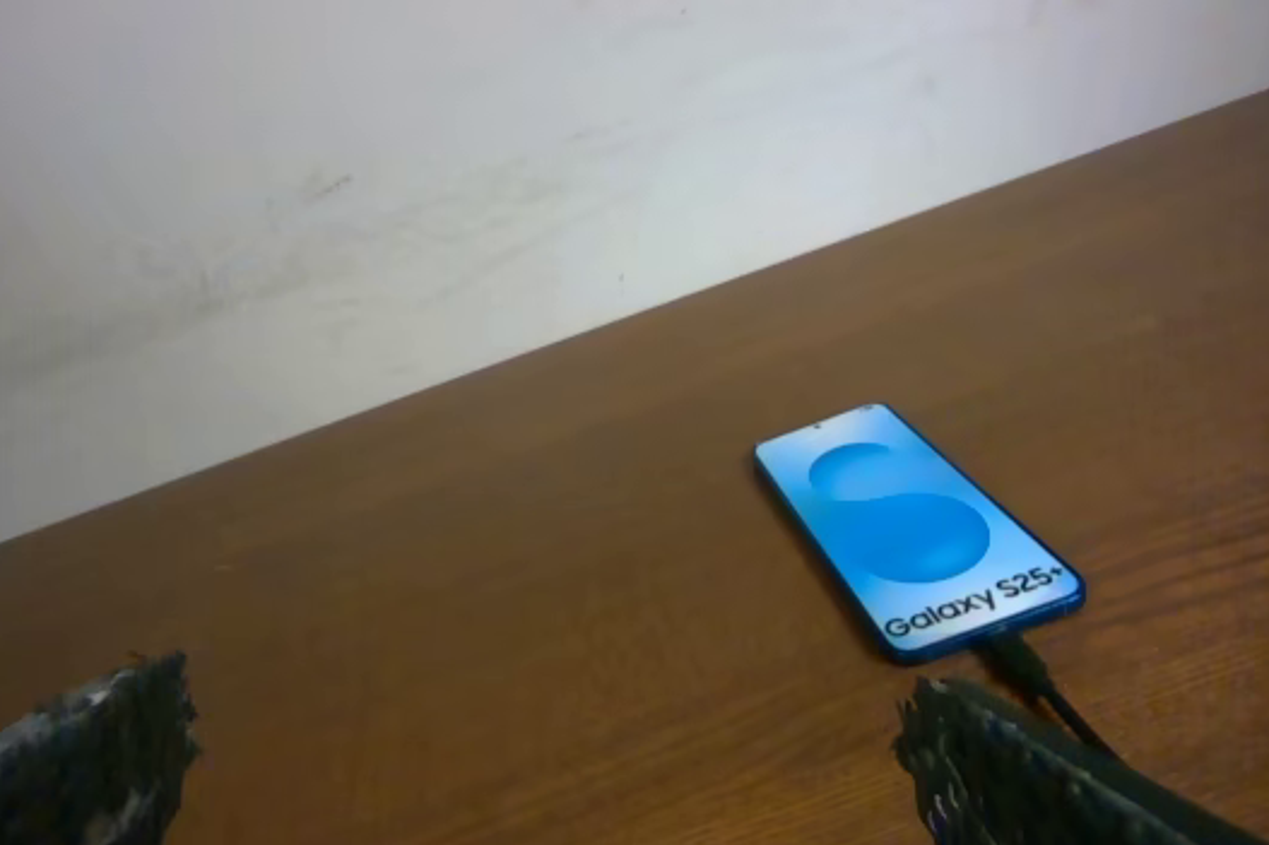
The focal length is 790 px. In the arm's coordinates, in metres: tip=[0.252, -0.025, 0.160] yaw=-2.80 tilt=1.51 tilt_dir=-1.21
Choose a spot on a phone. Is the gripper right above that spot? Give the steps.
Phone: at (954, 578)
Spot straight below the gripper: below the image
Offset right in the image ≈ 0.107 m
Offset up in the image ≈ 0.170 m
Image right, in the arm's axes = (cos(yaw), sin(yaw)) = (cos(-2.80), sin(-2.80)) = (-0.942, -0.335)
Image up, in the arm's axes = (-sin(yaw), cos(yaw)) = (0.335, -0.942)
Move = offset right * image right + offset up * image up = 0.107 * (-0.942, -0.335) + 0.170 * (0.335, -0.942) = (-0.044, -0.196) m
Target = tip + move = (0.252, -0.025) + (-0.044, -0.196) = (0.208, -0.221) m
Length of the move = sqrt((-0.044)^2 + (-0.196)^2) = 0.201 m
Lined up (within 0.02 m)? 0.201 >= 0.02, so no
